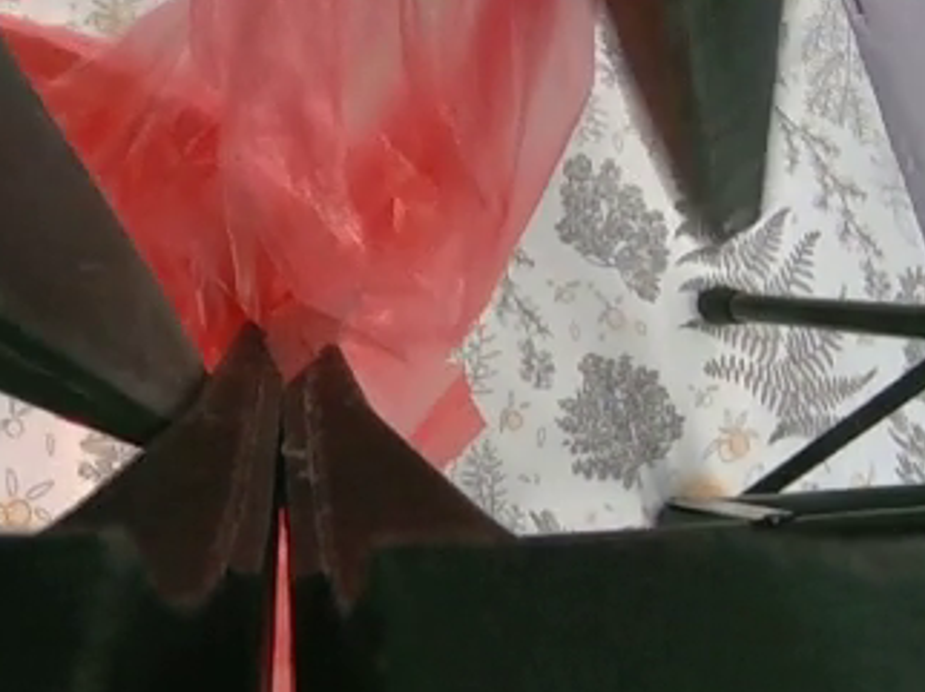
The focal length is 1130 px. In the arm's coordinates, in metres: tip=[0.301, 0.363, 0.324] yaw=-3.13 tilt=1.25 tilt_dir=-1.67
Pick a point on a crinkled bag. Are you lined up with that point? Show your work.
Crinkled bag: pixel (326, 136)
Spot straight below the gripper: (286, 344)
Offset right in the image ≈ -0.006 m, after correcting for the viewing angle (in raw pixels, the point is right of the landing spot)
Offset up in the image ≈ 0.014 m
Image right, in the arm's axes = (cos(yaw), sin(yaw)) = (cos(-3.13), sin(-3.13)) = (-1.000, -0.012)
Image up, in the arm's axes = (-sin(yaw), cos(yaw)) = (0.012, -1.000)
Move = offset right × image right + offset up × image up = -0.006 × (-1.000, -0.012) + 0.014 × (0.012, -1.000) = (0.006, -0.014) m
Goal = tip + move = (0.301, 0.363) + (0.006, -0.014) = (0.307, 0.349) m
Distance to move = √(0.006² + (-0.014)²) = 0.015 m
Lined up (within 0.02 m)? 0.015 < 0.02, so yes
